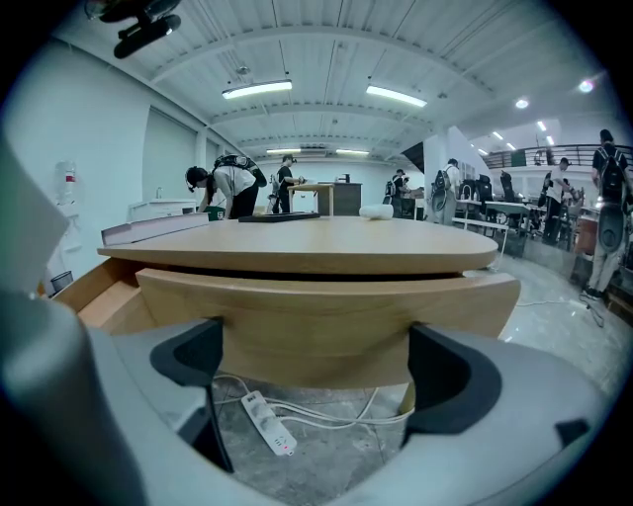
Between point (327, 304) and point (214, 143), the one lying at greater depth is point (214, 143).
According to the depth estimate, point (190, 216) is 32 cm from the camera.
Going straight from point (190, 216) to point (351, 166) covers 592 cm.
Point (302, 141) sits 421 cm from the camera.
